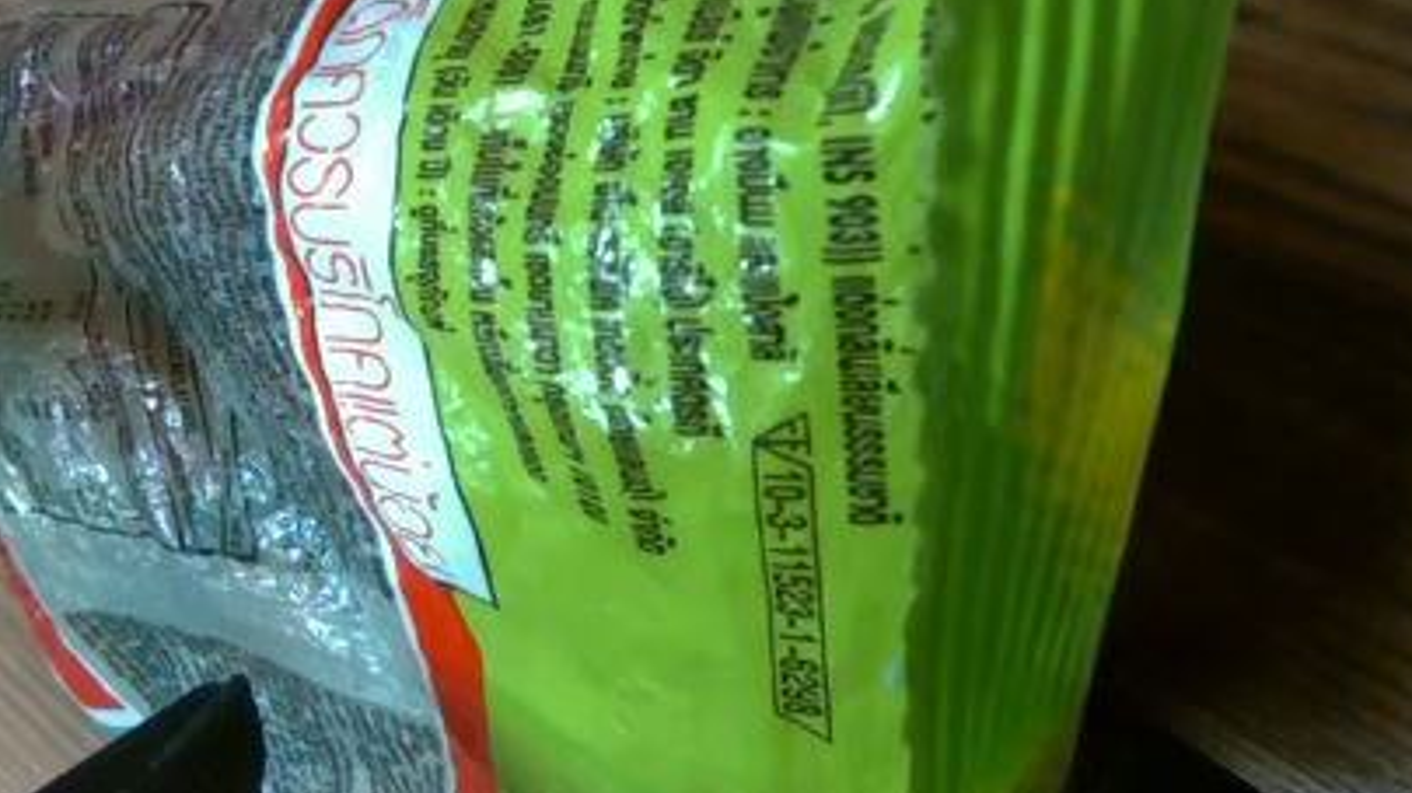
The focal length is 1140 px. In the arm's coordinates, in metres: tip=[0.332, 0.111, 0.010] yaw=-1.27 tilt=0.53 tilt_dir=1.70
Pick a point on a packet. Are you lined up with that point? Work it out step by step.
Packet: at (445, 281)
Where the gripper would land: (654, 740)
Offset right in the picture ≈ -0.006 m
Offset up in the picture ≈ 0.044 m
Picture right, in the arm's axes = (cos(yaw), sin(yaw)) = (cos(-1.27), sin(-1.27)) = (0.296, -0.955)
Picture up, in the arm's axes = (-sin(yaw), cos(yaw)) = (0.955, 0.296)
Move = offset right * picture right + offset up * picture up = -0.006 * (0.296, -0.955) + 0.044 * (0.955, 0.296) = (0.040, 0.019) m
Target = tip + move = (0.332, 0.111) + (0.040, 0.019) = (0.372, 0.130) m
Length of the move = sqrt(0.040^2 + 0.019^2) = 0.044 m
Lined up (within 0.02 m)? 0.044 >= 0.02, so no
